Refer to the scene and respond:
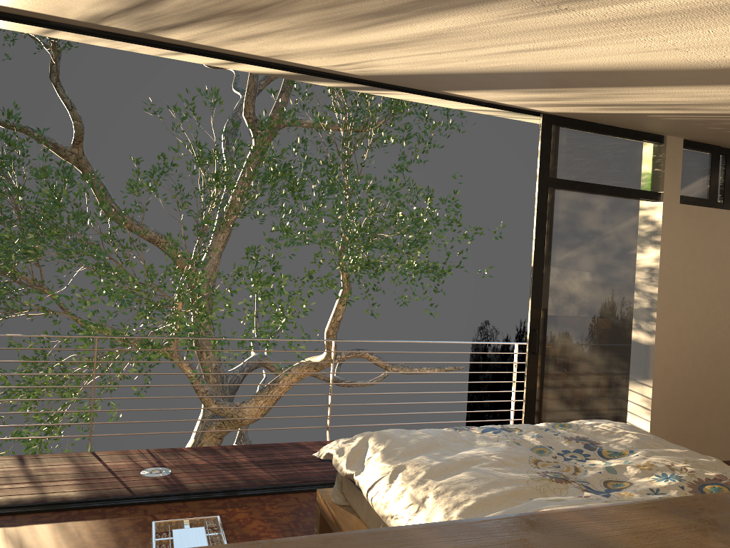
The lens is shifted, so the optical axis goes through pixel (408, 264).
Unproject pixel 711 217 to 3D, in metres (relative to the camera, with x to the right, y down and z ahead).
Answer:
(2.34, -0.37, 4.89)

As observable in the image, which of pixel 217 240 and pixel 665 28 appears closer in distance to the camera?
pixel 665 28

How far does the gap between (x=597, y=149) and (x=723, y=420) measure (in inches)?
94.0

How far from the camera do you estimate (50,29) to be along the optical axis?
11.5 feet

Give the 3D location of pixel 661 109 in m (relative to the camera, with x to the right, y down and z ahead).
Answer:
(1.42, -0.87, 3.53)

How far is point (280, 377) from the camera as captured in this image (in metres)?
11.3

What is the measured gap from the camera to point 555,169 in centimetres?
437

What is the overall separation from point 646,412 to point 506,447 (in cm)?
242

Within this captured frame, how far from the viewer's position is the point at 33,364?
7.48 m

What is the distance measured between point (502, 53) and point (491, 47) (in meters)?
0.10

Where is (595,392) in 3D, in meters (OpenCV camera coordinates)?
(1.34, 0.92, 4.53)

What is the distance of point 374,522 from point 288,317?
5712mm

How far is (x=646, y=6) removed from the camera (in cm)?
177

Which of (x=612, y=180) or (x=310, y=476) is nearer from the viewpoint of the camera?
(x=310, y=476)

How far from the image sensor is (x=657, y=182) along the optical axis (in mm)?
4721

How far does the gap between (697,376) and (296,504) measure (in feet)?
10.5

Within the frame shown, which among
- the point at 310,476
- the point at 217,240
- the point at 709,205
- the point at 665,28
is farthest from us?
the point at 217,240

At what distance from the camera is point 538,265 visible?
4.32 meters

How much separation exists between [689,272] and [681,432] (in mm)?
1226

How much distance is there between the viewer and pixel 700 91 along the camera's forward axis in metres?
2.88

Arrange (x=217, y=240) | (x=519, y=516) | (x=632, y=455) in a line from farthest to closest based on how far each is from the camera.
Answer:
1. (x=217, y=240)
2. (x=632, y=455)
3. (x=519, y=516)

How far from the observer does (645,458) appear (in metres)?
2.67

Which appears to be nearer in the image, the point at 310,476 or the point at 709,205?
the point at 310,476
